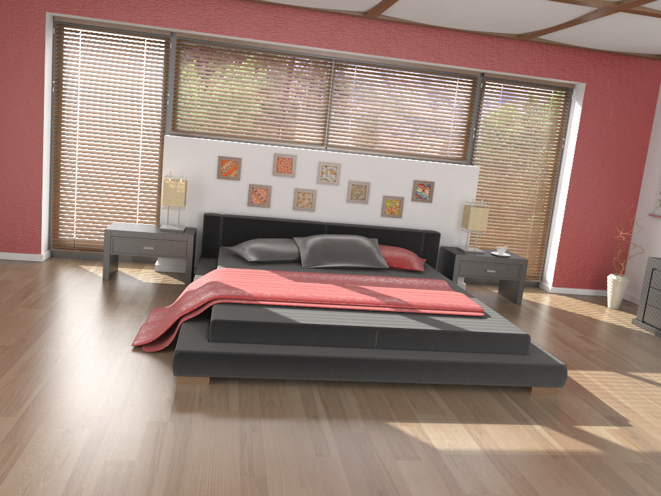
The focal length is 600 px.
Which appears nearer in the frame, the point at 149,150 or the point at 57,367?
the point at 57,367

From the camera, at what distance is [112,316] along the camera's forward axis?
402 centimetres

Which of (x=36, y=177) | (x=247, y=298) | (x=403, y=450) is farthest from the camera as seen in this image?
(x=36, y=177)

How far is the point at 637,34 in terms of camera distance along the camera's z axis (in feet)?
14.8

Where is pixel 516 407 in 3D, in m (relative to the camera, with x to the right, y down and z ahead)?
(1.00, 0.86, 3.21)

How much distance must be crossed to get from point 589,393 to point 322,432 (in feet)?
5.74

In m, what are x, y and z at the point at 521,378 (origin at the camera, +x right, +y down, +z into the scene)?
(1.07, 0.74, 3.36)

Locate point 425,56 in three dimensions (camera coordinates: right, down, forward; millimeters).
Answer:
(877, -1760, 5474)

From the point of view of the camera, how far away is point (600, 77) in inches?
228

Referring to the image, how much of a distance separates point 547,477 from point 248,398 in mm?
1424

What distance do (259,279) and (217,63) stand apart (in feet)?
7.91

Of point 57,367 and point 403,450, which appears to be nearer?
point 403,450

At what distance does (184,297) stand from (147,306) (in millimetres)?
659

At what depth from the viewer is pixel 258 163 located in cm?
533

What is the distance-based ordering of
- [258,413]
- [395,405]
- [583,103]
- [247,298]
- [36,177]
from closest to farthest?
1. [258,413]
2. [395,405]
3. [247,298]
4. [36,177]
5. [583,103]

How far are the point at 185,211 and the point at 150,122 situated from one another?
87 cm

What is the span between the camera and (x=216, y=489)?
2.22m

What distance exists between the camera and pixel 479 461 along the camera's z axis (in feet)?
8.57

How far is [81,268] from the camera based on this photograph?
518 centimetres

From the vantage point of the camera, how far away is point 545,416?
314cm

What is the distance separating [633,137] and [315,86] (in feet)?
10.6

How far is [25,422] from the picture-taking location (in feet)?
8.40

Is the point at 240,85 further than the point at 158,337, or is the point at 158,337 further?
the point at 240,85
